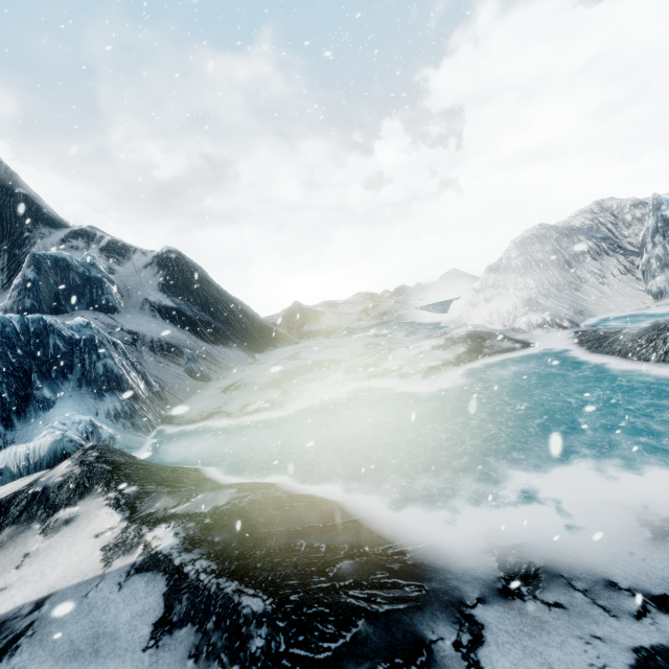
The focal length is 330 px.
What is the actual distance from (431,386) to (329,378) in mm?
5048

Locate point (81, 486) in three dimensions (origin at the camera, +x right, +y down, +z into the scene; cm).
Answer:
(-538, 323, 710)

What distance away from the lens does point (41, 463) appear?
9625mm

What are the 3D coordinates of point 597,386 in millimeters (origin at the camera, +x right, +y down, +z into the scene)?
(7166, 1410, 9117)

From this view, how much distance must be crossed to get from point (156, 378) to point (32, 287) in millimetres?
9458

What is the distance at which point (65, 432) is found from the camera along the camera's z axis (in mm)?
10406

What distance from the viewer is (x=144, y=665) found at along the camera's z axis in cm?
317

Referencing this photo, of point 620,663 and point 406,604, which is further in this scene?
point 406,604

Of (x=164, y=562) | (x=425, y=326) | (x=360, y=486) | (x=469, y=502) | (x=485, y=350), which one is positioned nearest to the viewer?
(x=164, y=562)

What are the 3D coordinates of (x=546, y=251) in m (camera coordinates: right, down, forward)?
(12.17, -4.78, 19.23)

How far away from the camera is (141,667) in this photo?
3162mm

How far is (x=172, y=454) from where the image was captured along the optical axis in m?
11.3

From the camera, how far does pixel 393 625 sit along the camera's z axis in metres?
3.36

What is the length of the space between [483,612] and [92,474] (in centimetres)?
789

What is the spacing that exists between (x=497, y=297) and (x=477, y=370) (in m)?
8.40

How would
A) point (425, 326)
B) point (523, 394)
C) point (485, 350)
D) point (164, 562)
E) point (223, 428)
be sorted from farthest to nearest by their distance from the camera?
point (425, 326), point (485, 350), point (223, 428), point (523, 394), point (164, 562)

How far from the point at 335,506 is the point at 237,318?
23736 millimetres

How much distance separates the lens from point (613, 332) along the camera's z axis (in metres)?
11.5

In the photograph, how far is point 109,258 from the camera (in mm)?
28219

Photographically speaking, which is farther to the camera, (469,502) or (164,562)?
(469,502)

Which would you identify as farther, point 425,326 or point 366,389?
point 425,326

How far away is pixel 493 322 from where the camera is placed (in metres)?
17.9

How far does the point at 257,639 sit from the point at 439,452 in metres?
5.53
